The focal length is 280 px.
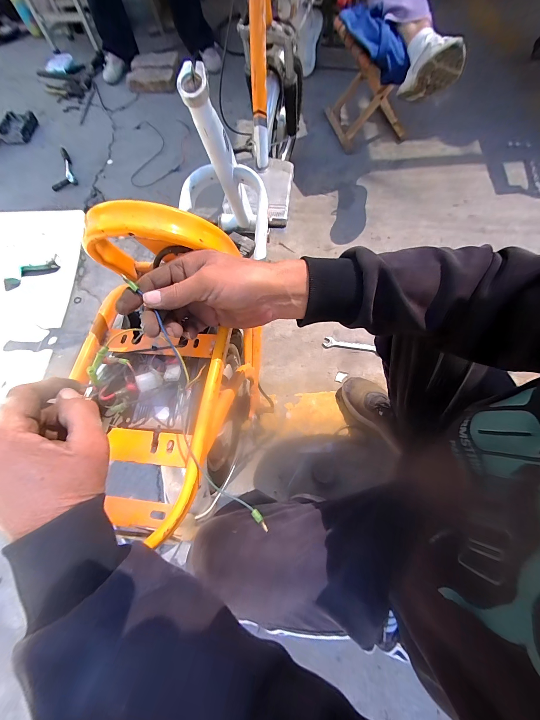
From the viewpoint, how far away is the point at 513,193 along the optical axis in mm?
1009

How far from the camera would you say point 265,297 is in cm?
26.5

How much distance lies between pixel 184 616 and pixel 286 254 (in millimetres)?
975

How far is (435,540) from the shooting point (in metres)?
0.301

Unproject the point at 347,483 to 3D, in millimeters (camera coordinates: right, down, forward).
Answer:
(198, 318, 714)

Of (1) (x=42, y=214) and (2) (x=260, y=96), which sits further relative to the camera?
(1) (x=42, y=214)

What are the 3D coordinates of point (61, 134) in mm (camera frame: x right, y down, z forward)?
(-938, -1015, 1250)

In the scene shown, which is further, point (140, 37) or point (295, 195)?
point (140, 37)

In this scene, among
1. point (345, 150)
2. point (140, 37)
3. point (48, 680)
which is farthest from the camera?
point (140, 37)

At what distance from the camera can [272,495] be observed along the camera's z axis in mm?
724

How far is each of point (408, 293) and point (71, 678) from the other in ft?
1.272

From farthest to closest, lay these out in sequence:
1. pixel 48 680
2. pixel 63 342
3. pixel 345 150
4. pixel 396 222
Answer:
pixel 345 150 > pixel 396 222 > pixel 63 342 > pixel 48 680

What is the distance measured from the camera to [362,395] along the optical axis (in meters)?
0.747

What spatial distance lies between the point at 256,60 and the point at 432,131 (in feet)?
3.079

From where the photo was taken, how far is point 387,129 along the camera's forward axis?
114.2cm

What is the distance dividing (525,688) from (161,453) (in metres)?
0.290

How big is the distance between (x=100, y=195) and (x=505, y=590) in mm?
1537

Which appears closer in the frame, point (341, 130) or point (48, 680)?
point (48, 680)

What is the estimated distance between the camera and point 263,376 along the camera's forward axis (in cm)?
82.6

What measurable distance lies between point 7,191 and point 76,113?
545mm

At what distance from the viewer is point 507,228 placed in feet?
3.248

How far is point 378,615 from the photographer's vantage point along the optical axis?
362 millimetres

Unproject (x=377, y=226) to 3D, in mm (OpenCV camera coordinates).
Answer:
(387, -482, 1004)
